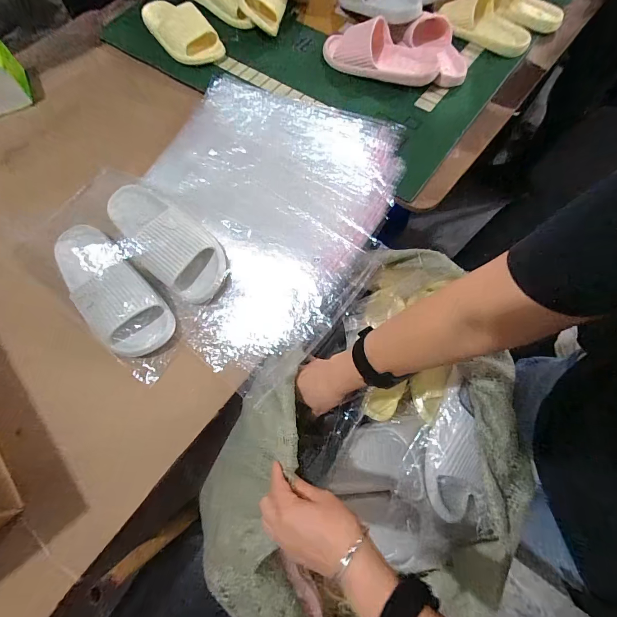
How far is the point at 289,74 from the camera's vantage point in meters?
0.720

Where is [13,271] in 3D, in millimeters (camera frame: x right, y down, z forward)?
(-482, -60, 533)

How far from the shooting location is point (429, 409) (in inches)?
21.32

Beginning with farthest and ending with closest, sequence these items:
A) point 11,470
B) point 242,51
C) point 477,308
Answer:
1. point 242,51
2. point 11,470
3. point 477,308

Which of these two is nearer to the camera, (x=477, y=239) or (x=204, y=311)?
(x=204, y=311)

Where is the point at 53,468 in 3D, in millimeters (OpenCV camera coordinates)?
(-364, 229, 466)

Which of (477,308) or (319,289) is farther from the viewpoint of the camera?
(319,289)

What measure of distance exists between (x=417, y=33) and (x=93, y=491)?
106.3 centimetres

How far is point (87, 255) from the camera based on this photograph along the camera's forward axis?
0.477 meters

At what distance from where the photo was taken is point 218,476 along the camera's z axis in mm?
500

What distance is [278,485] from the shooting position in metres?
0.352

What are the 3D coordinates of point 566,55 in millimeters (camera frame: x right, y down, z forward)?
(713, -698, 901)

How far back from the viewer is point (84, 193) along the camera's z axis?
61.8 centimetres

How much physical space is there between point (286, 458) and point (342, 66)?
79.9 centimetres

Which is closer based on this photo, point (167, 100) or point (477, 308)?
point (477, 308)

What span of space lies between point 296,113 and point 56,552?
786mm

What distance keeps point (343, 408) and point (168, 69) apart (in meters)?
0.839

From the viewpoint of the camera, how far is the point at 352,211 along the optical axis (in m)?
0.561

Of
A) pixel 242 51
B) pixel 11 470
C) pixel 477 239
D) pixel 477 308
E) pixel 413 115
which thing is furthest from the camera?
pixel 477 239

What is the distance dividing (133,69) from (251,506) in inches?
37.94

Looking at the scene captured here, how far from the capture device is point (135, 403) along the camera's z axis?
0.490 meters

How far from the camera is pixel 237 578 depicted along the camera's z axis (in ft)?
1.299

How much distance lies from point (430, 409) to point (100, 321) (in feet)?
1.755
